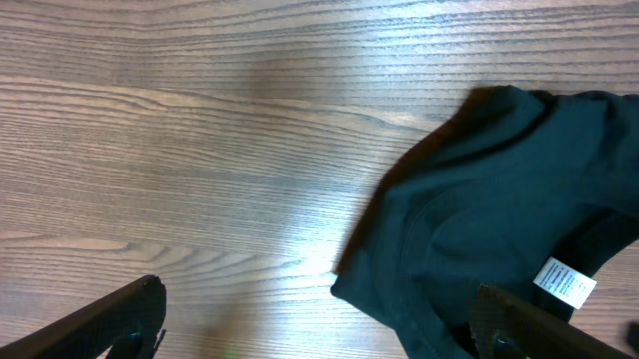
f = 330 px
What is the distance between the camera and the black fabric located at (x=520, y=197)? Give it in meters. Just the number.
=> 0.28
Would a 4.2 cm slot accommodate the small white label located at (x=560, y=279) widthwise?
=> yes
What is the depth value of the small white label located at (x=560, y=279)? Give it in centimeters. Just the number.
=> 30
